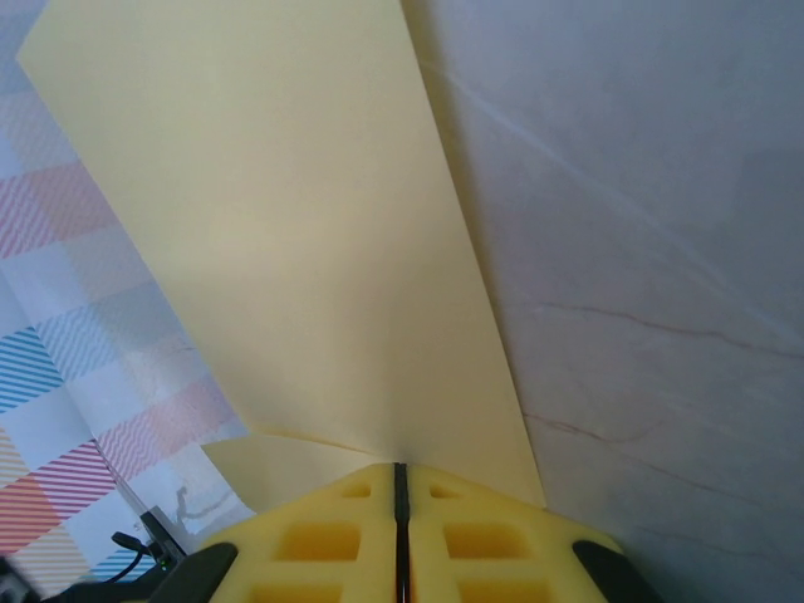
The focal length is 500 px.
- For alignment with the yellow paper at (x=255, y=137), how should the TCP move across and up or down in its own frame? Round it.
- left by 0.02 m and up by 0.06 m
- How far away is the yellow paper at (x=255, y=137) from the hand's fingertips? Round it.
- 0.07 m
